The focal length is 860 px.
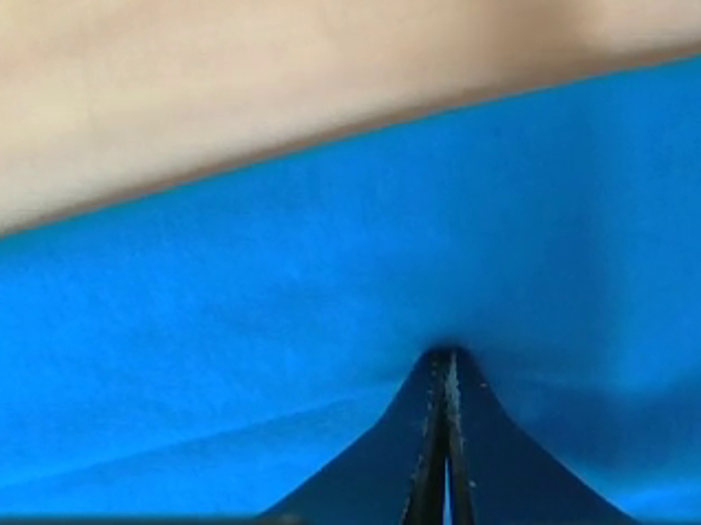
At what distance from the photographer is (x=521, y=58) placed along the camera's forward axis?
0.130 m

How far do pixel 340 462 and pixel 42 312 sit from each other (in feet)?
0.290

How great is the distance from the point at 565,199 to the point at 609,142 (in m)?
0.012

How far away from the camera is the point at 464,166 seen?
13.7 cm

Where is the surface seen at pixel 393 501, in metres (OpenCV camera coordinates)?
(0.004, 0.024, 0.084)

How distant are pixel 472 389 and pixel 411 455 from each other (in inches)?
1.13

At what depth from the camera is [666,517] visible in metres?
0.154

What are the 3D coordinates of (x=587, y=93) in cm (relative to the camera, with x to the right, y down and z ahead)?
(3.7, -2.6, 12.8)

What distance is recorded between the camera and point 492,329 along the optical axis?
14.8 centimetres

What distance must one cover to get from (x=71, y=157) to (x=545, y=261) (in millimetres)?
83

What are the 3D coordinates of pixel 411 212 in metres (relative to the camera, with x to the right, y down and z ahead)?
(0.010, -0.008, 0.143)

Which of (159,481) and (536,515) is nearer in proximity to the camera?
(536,515)

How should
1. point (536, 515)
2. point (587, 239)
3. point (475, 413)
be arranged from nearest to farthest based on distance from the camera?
point (536, 515), point (475, 413), point (587, 239)

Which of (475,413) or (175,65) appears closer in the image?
(475,413)

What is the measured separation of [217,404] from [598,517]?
0.099 metres

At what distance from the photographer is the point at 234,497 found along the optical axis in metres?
0.173

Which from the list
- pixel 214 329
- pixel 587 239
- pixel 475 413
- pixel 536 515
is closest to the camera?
pixel 536 515

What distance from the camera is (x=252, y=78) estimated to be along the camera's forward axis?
0.141 m

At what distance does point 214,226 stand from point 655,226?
0.244 feet

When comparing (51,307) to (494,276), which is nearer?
(494,276)

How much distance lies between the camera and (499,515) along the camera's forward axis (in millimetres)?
79

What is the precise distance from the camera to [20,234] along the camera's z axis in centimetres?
15.9

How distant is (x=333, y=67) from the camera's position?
0.450ft
